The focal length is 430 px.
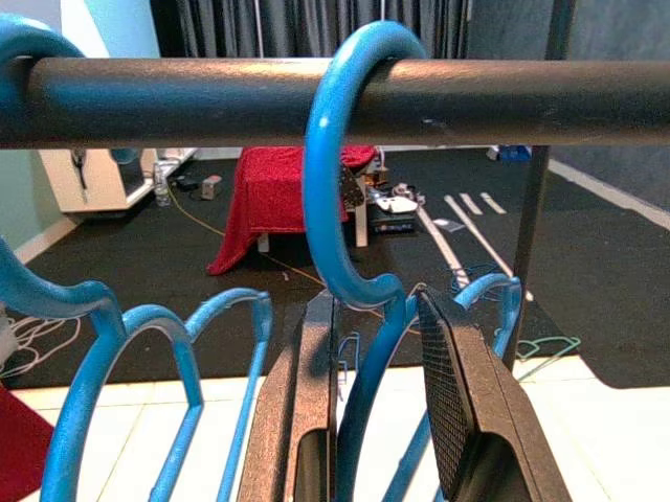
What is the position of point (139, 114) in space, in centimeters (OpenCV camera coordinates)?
(-4.4, -2.9, 9.4)

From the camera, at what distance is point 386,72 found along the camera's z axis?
9.1 centimetres

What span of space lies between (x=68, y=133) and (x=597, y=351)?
129.0cm

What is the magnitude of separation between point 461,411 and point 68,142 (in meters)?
0.104

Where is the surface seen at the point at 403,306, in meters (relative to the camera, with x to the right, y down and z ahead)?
(0.016, 0.014, 0.100)

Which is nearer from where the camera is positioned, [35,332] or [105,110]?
[105,110]

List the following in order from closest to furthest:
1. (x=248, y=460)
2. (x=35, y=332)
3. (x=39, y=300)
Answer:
1. (x=248, y=460)
2. (x=39, y=300)
3. (x=35, y=332)

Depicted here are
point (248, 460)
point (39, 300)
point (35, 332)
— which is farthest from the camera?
point (35, 332)

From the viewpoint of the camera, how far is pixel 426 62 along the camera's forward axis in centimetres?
9.5

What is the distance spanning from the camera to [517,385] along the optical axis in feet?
0.233

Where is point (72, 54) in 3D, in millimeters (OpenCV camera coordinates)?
(-59, -43, 94)

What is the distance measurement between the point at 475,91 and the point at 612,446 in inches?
42.38

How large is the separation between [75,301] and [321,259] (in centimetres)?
6.1

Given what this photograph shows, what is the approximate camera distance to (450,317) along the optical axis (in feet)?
0.288

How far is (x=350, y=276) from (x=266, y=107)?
0.044 m

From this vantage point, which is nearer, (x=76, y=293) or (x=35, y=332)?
(x=76, y=293)

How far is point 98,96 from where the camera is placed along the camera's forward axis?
91mm

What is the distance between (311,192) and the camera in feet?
0.238

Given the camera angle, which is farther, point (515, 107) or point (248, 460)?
point (515, 107)

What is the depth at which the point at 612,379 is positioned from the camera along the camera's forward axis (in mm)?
1026

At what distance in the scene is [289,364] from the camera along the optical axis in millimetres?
77

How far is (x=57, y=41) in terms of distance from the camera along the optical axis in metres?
0.090

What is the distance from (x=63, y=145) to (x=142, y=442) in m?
1.022
